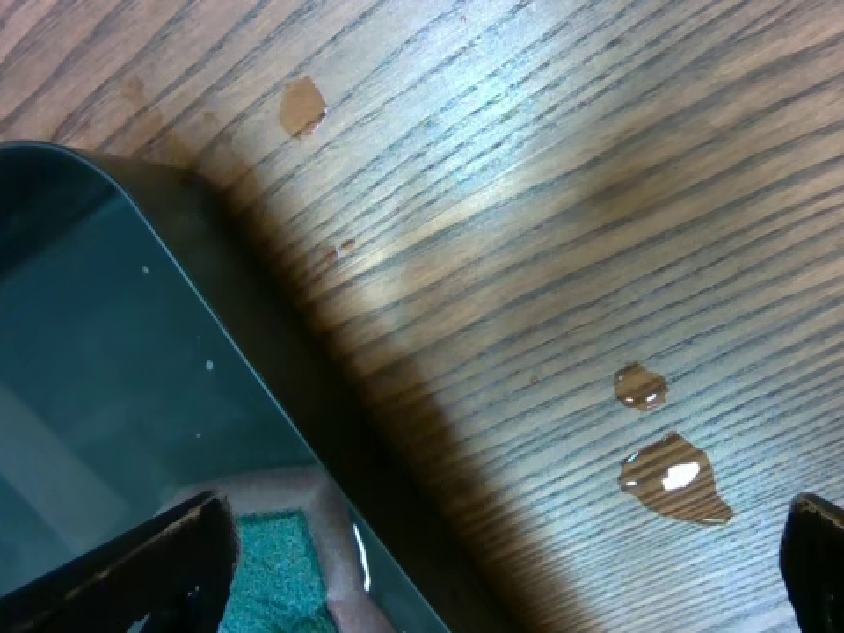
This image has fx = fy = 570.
How far does the hand need to go straight ahead to be even with the sponge at (273, 574) (mm)? -> The sponge at (273, 574) lies ahead of the gripper tips, along the gripper axis, by 46 millimeters.
Side offset from my fingertips to the sponge at (273, 574) (mm)? -> The side-to-side move that centers the gripper on the sponge at (273, 574) is 68 millimeters to the left.
